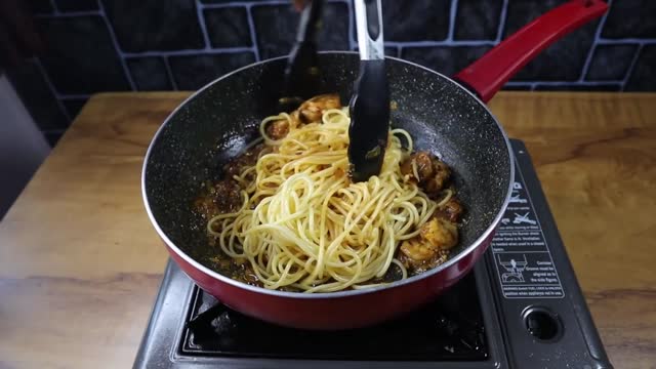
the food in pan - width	23.6 centimetres
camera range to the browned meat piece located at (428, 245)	60.6 centimetres
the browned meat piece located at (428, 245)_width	3.2 centimetres
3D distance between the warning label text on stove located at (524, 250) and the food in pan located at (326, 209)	17.4 centimetres
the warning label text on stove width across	4.5 centimetres
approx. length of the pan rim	25.7 centimetres
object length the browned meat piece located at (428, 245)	5.3 centimetres
